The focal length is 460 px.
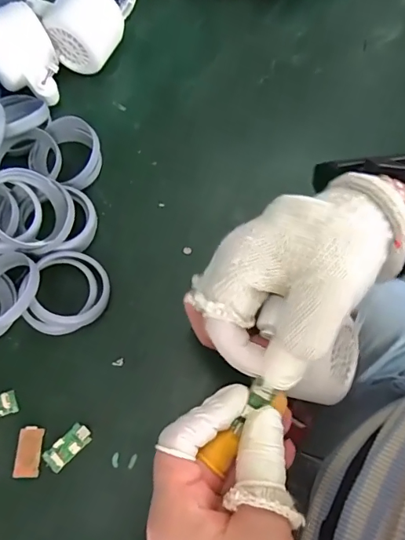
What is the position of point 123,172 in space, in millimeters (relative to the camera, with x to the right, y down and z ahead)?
(-67, -83, 398)

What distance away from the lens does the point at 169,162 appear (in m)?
0.405

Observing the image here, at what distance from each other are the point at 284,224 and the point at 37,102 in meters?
0.277

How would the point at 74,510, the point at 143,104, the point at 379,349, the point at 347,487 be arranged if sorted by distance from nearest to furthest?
the point at 74,510, the point at 347,487, the point at 143,104, the point at 379,349

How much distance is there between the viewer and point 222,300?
0.240 m

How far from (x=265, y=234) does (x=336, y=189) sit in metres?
0.052

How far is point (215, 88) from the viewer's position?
1.424 ft

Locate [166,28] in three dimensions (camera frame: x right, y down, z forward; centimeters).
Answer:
(-3.6, -23.8, 46.5)

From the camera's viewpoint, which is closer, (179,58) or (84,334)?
(84,334)

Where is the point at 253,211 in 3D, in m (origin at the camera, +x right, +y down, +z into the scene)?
(0.041, -0.047, 0.370)

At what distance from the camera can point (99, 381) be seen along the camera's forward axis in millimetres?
327

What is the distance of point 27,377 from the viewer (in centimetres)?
32.9

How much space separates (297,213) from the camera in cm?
24.9

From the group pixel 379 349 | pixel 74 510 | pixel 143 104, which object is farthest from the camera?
pixel 379 349

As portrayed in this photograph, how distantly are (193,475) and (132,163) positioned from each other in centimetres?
27.2

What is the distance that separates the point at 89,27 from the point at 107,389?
30.7cm

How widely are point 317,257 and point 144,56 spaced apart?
1.044 feet

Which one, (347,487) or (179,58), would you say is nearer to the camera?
(347,487)

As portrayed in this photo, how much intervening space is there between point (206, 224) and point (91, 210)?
0.093 meters

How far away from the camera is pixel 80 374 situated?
32.9 cm

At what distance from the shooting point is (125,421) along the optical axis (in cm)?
31.5

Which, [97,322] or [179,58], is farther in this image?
[179,58]

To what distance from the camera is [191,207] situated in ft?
1.258
